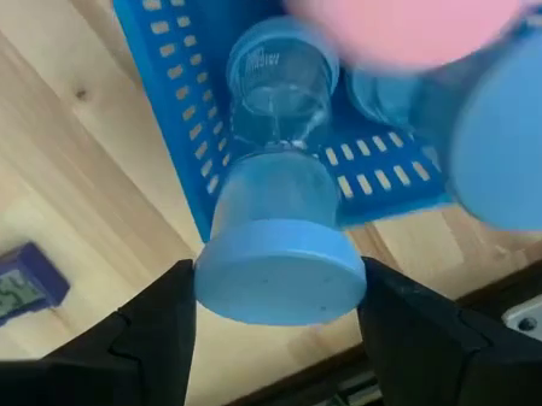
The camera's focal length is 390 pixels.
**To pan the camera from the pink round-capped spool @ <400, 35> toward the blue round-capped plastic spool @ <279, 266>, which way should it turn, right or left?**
Left.

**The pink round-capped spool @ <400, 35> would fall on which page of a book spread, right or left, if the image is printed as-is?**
Right.

